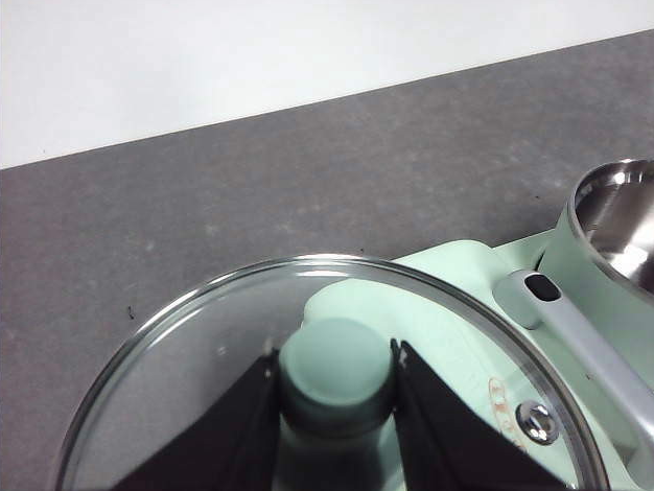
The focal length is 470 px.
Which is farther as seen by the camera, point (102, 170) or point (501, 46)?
point (501, 46)

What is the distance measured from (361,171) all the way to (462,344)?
436mm

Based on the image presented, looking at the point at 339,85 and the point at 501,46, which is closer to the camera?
the point at 339,85

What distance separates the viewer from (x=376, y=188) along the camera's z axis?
56.6cm

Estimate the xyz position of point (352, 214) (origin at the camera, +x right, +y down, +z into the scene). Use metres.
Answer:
(0.029, -0.035, 0.535)

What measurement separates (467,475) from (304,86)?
0.65 metres

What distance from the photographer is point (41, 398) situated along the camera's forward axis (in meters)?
0.39

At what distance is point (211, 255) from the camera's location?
0.50m

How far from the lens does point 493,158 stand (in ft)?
1.97

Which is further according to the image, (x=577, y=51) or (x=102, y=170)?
(x=577, y=51)

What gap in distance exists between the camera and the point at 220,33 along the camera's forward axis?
57.1 centimetres

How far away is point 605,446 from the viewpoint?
27.4cm

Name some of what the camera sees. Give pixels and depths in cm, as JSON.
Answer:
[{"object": "lid", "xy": [184, 403], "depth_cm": 16.3}, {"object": "steamer", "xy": [621, 230], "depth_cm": 38.6}]

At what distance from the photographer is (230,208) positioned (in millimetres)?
543

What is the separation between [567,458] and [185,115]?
60.1cm

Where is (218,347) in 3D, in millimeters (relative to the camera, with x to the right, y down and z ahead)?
(-39, 37, 173)

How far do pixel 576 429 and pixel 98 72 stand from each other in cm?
58.7

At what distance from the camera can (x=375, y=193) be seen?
558 millimetres
